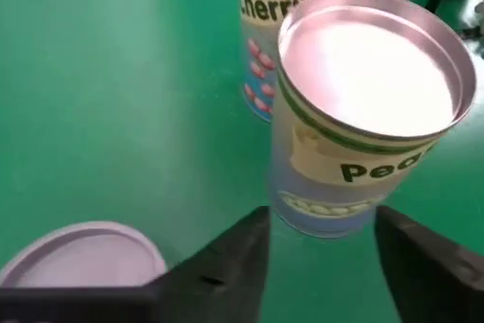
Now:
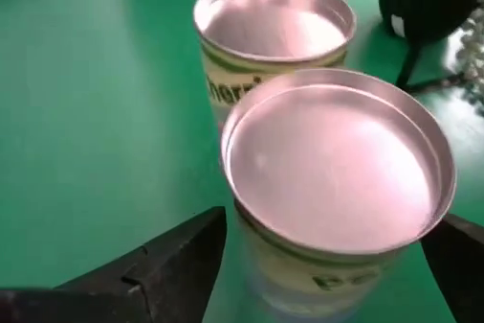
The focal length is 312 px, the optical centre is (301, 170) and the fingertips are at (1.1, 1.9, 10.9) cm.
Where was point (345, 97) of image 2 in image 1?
[385, 23]
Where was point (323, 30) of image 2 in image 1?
out of view
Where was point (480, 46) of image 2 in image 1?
out of view
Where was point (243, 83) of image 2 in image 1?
[280, 0]
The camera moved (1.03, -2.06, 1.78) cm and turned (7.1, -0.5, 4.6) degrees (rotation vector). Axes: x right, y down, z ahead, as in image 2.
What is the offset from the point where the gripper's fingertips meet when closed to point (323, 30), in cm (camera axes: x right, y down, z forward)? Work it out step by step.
Same point in image 1: out of view, so can't triangulate
Depth ≈ 13.5 cm
Right of the camera = (x − centre x) × depth / focal length = (323 − 301) × 13.5 / 312 = 1.0 cm
Down from the camera = (y − centre y) × depth / focal length = (30 − 170) × 13.5 / 312 = -6.1 cm
Offset = (right, down, depth) − fingertips = (1.0, -6.1, 13.5) − (1.1, 1.9, 10.9) = (-0.1, -8.0, 2.6) cm
Between the fingers? no
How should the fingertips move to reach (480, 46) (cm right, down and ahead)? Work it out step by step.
Same point in image 1: out of view, so can't triangulate
Depth ≈ 26.1 cm
Right of the camera ≈ 15.2 cm
Down from the camera ≈ -10.5 cm
Offset = (right, down, depth) − fingertips = (15.2, -10.5, 26.1) − (1.1, 1.9, 10.9) = (14.1, -12.4, 15.2) cm
Between the fingers? no
